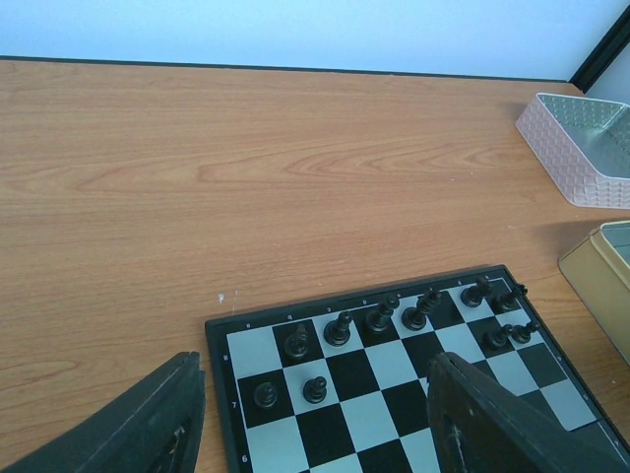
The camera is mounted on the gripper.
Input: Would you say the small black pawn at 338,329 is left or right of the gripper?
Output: right
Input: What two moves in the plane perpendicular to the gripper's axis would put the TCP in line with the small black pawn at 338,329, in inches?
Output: 0.6 right, 4.1 down
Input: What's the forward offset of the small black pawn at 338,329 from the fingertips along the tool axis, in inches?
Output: 6.0
